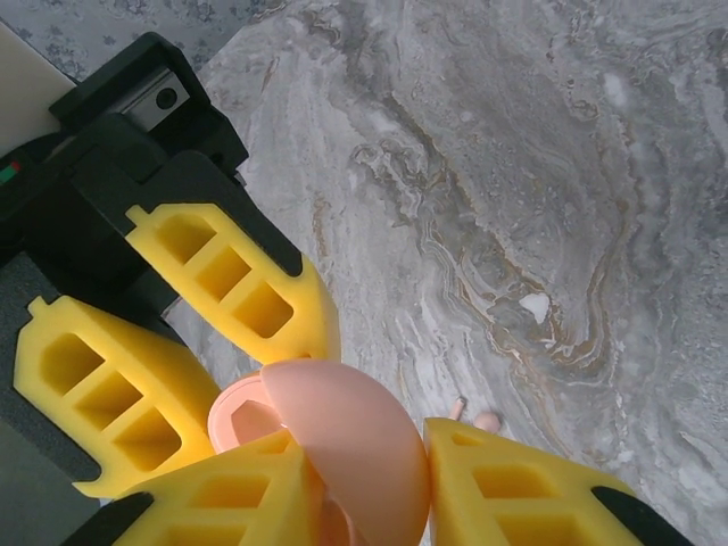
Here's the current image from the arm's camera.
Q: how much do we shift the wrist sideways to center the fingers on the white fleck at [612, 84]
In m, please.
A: 0.188 m to the right
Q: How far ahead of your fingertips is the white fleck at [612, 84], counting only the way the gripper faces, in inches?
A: 11.8 in
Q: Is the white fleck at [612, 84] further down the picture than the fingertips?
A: no
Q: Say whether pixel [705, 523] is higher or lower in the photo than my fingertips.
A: lower
